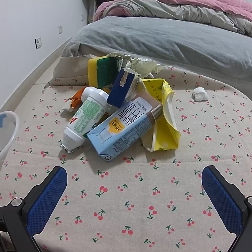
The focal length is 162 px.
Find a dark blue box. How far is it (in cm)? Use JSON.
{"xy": [120, 90], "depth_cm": 23.2}
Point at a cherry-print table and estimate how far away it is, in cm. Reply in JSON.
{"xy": [160, 199], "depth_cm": 20.6}
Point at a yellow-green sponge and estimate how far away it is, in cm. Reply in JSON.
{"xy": [103, 69], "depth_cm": 29.8}
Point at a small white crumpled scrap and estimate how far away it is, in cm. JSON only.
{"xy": [199, 94], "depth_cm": 36.2}
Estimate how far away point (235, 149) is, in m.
0.263
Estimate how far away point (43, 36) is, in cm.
109.5
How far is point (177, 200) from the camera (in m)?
0.203
